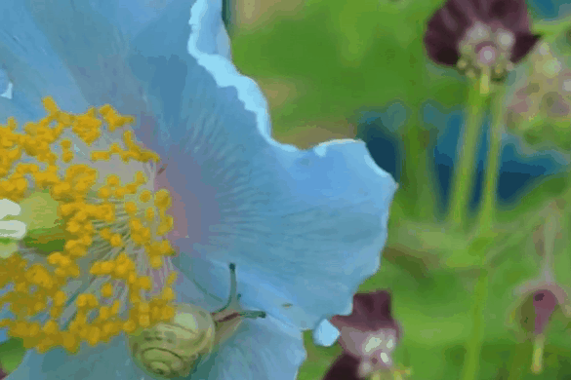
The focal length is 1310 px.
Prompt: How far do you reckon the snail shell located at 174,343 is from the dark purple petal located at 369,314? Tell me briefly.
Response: About 5.5 cm apart.

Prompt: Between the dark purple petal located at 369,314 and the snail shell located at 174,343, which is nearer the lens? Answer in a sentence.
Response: The snail shell is closer to the camera.

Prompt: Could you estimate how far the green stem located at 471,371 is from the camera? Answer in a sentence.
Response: It's 26.9 cm away.

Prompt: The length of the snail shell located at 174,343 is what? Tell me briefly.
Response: Probably 1.5 cm.

